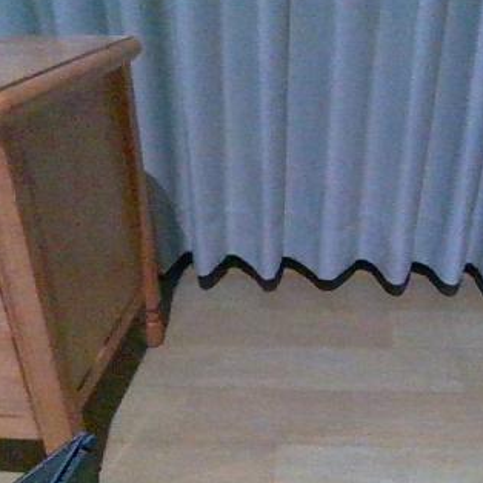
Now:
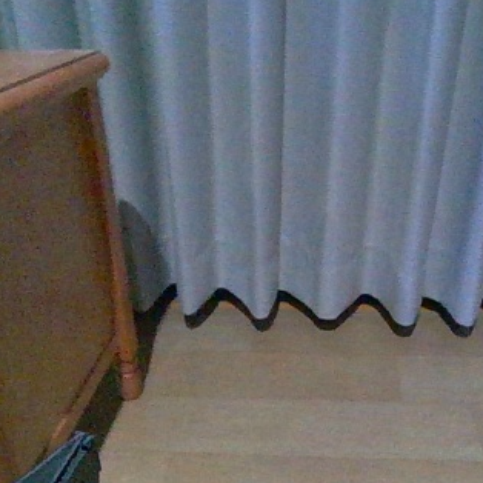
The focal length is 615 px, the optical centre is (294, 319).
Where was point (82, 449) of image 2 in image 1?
on the gripper
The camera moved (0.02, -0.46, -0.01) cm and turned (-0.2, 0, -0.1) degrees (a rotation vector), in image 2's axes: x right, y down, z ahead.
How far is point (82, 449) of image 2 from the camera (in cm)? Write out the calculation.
Match in image 1: it moves with the camera, so can't triangulate
Depth by eye ≈ 9.4 cm
